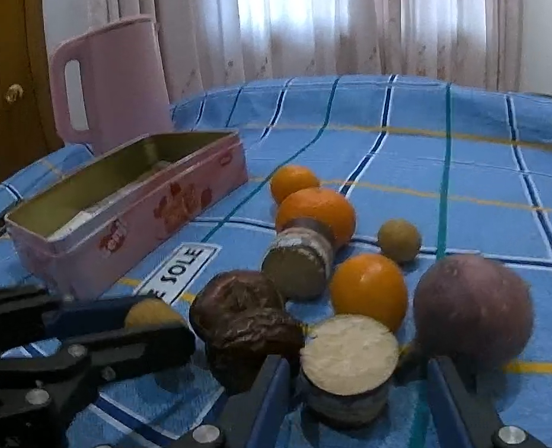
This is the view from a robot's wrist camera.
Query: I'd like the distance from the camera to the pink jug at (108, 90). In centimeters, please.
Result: Approximately 47.7 cm.
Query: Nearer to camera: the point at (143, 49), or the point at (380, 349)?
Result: I'd say the point at (380, 349).
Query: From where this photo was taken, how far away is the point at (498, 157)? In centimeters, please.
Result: The point at (498, 157) sits about 31.8 cm away.
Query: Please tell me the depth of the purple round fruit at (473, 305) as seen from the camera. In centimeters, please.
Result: It's 10.3 cm away.
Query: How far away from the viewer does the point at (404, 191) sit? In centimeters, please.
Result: Approximately 27.2 cm.
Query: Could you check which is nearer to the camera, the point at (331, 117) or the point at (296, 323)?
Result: The point at (296, 323), by the look of it.
